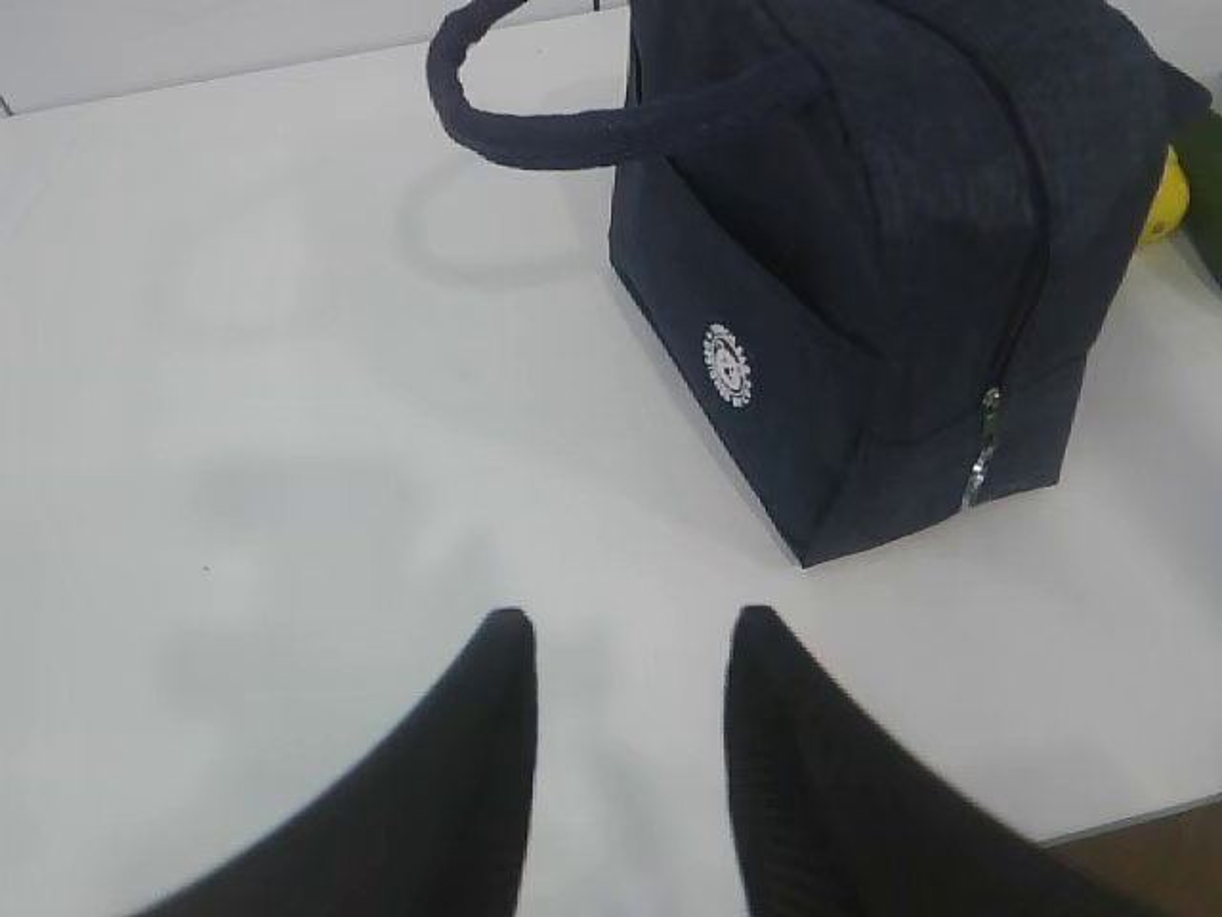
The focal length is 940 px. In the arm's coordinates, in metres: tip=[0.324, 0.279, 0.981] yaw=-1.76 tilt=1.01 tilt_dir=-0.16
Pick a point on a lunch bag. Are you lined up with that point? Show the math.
Lunch bag: pixel (881, 209)
Spot straight below the gripper: below the picture
Gap right in the picture ≈ 0.070 m
Gap up in the picture ≈ 0.168 m
Picture right, in the arm's axes = (cos(yaw), sin(yaw)) = (cos(-1.76), sin(-1.76)) = (-0.188, -0.982)
Picture up, in the arm's axes = (-sin(yaw), cos(yaw)) = (0.982, -0.188)
Move = gap right × picture right + gap up × picture up = 0.070 × (-0.188, -0.982) + 0.168 × (0.982, -0.188) = (0.152, -0.100) m
Goal = tip + move = (0.324, 0.279) + (0.152, -0.100) = (0.476, 0.179) m
Length of the move = √(0.152² + (-0.100)²) = 0.182 m
Lined up (within 0.02 m)? 0.182 ≥ 0.02, so no
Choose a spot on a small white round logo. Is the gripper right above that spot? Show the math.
Small white round logo: pixel (728, 363)
Spot straight below the gripper: below the picture
Gap right in the picture ≈ 0.036 m
Gap up in the picture ≈ 0.205 m
Picture right, in the arm's axes = (cos(yaw), sin(yaw)) = (cos(-1.76), sin(-1.76)) = (-0.188, -0.982)
Picture up, in the arm's axes = (-sin(yaw), cos(yaw)) = (0.982, -0.188)
Move = gap right × picture right + gap up × picture up = 0.036 × (-0.188, -0.982) + 0.205 × (0.982, -0.188) = (0.195, -0.074) m
Goal = tip + move = (0.324, 0.279) + (0.195, -0.074) = (0.519, 0.205) m
Length of the move = √(0.195² + (-0.074)²) = 0.209 m
Lined up (within 0.02 m)? 0.209 ≥ 0.02, so no
